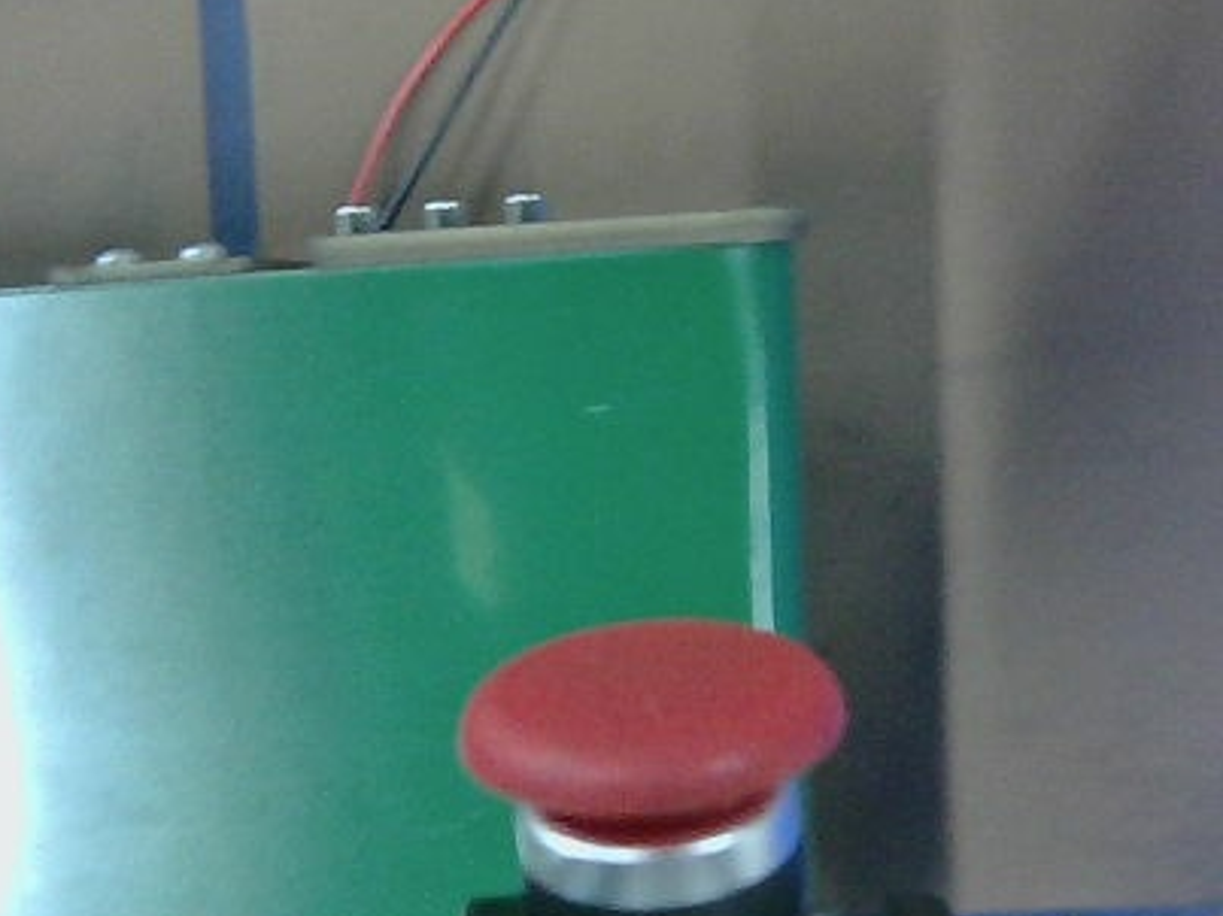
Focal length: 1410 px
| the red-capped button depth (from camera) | 6 inches. |
